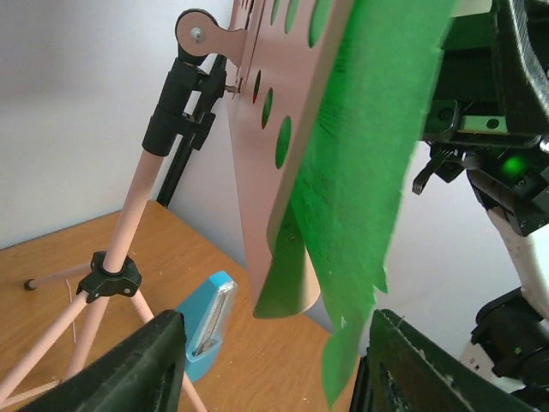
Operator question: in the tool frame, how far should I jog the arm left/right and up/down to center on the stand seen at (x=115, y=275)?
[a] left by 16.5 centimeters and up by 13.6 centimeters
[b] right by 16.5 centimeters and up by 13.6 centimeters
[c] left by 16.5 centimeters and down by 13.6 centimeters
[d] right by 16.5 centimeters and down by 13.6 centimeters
c
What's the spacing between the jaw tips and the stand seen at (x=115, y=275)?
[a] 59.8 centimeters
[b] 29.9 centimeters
b
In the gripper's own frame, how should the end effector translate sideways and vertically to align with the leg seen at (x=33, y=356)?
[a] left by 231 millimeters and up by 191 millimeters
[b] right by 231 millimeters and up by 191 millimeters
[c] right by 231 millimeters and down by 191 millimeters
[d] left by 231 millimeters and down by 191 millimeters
d
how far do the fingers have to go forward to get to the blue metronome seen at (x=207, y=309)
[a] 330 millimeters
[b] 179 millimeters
a
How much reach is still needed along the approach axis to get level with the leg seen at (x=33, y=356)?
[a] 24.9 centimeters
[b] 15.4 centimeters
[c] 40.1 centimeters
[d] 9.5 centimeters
b
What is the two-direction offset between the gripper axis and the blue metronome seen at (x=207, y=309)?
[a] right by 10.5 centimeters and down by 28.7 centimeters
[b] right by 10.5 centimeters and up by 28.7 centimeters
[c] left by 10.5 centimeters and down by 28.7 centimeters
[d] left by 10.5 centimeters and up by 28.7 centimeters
c
